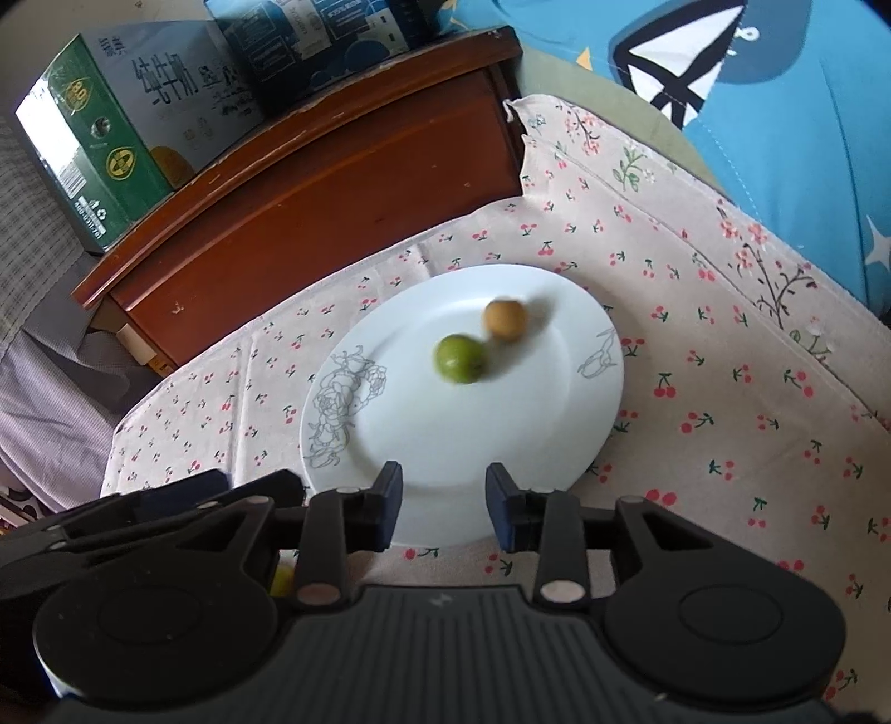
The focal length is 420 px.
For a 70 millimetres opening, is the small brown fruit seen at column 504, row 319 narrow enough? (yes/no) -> Yes
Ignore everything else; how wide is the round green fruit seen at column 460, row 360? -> Around 33 millimetres
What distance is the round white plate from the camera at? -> Around 242 millimetres
